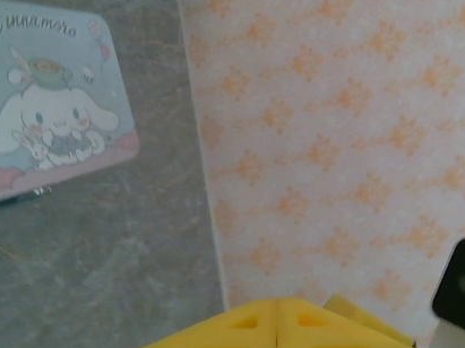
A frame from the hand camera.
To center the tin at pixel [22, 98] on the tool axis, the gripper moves 17.2 cm left and 2.3 cm down.
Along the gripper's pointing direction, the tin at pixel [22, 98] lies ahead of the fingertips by 21.4 cm.
